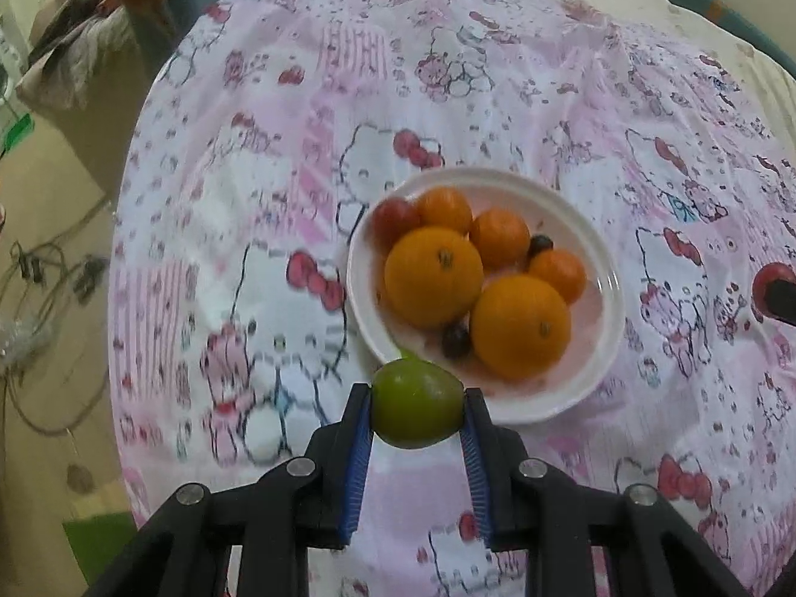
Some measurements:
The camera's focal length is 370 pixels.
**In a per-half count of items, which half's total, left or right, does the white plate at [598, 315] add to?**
right

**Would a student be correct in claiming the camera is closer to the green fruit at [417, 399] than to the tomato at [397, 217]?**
yes

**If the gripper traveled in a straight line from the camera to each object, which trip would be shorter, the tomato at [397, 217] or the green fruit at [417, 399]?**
the green fruit

